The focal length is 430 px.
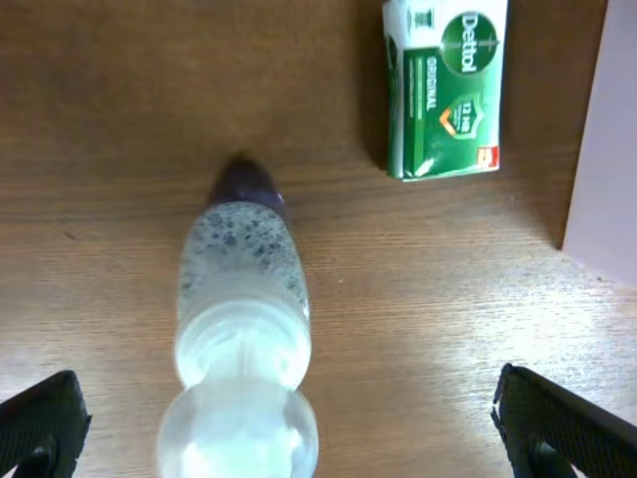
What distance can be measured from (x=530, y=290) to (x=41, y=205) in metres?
0.30

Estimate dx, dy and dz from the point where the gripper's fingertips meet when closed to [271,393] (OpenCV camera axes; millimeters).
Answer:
(-5, 1, 2)

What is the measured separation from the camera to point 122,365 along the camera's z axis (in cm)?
26.0

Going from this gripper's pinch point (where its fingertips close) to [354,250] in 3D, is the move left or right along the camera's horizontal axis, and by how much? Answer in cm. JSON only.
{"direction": "right", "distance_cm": 2.7}

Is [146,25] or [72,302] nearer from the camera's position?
[146,25]

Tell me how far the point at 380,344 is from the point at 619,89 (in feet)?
0.62

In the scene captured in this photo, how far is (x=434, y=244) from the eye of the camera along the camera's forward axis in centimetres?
26.4

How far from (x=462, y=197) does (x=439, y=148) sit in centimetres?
5.0

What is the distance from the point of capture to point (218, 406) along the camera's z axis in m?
0.09

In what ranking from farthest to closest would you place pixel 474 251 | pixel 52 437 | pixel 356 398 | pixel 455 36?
1. pixel 356 398
2. pixel 474 251
3. pixel 455 36
4. pixel 52 437

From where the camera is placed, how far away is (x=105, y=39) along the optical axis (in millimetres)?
208

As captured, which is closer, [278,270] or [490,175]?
[278,270]

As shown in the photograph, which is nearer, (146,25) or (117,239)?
(146,25)

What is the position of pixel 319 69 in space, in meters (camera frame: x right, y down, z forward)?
(0.000, -0.089, 0.226)

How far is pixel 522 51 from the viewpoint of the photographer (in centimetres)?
23.8

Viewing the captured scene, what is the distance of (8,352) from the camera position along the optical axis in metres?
0.25

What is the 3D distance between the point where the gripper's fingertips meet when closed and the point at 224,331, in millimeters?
33

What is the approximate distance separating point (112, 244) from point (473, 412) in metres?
0.26

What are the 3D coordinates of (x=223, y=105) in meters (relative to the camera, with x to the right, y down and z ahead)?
(-0.050, -0.070, 0.225)

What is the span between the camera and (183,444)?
0.284 feet

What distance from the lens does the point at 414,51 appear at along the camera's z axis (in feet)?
0.67

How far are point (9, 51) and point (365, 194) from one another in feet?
0.65

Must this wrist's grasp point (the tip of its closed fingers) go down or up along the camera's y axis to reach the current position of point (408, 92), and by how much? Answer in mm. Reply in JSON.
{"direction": "up", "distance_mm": 104}

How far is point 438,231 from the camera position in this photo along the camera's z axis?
0.860ft

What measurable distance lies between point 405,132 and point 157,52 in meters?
0.13

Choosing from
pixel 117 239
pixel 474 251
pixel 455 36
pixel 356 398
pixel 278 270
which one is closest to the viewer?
pixel 278 270

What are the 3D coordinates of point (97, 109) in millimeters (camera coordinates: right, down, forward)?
(-115, -67, 217)
